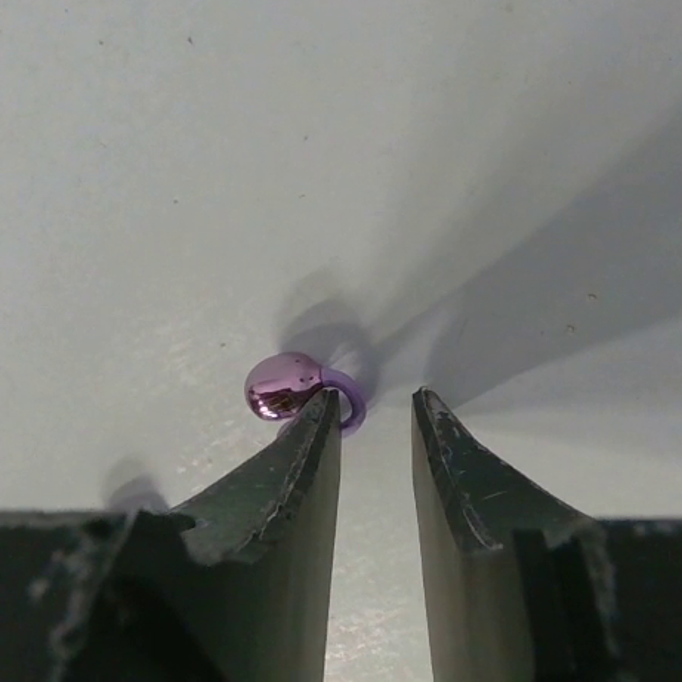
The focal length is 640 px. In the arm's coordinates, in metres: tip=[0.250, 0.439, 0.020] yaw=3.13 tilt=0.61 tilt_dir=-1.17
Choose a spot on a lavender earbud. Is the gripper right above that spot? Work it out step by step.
Lavender earbud: at (287, 377)
Going straight down, the gripper lands at: (380, 395)
Offset right in the picture ≈ -0.021 m
Offset up in the picture ≈ 0.005 m
Picture right, in the arm's axes = (cos(yaw), sin(yaw)) = (cos(3.13), sin(3.13)) = (-1.000, 0.012)
Picture up, in the arm's axes = (-sin(yaw), cos(yaw)) = (-0.012, -1.000)
Move = offset right · picture right + offset up · picture up = -0.021 · (-1.000, 0.012) + 0.005 · (-0.012, -1.000) = (0.021, -0.005) m
Goal = tip + move = (0.250, 0.439) + (0.021, -0.005) = (0.271, 0.434) m
Distance to move = √(0.021² + (-0.005)²) = 0.022 m
Lined up (within 0.02 m)? 0.022 ≥ 0.02, so no
